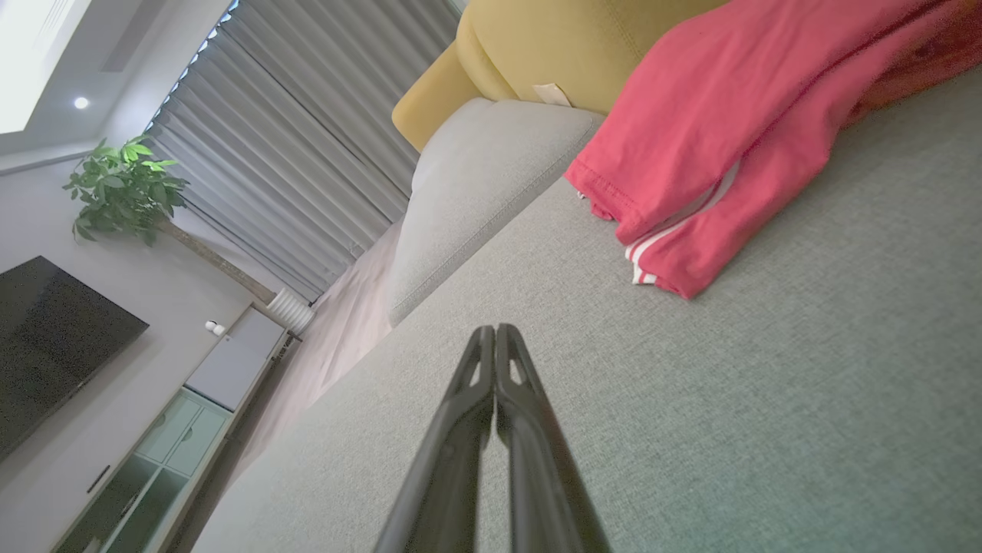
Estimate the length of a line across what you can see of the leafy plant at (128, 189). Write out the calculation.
True size: about 77.6 cm
Endpoints: (82, 238), (158, 159)
Size in pixels = sqrt((158 - 82)^2 + (238 - 159)^2) = 110 px
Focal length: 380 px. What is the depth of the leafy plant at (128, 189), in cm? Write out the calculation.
Distance = focal length * true size / size in pixels = 380 * 77.6 / 110 = 268.1 cm
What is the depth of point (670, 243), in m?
0.198
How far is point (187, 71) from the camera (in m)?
3.003
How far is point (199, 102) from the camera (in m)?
3.127
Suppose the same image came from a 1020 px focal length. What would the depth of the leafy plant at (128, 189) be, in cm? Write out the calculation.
Distance = focal length * true size / size in pixels = 1020 * 77.6 / 110 = 719.6 cm
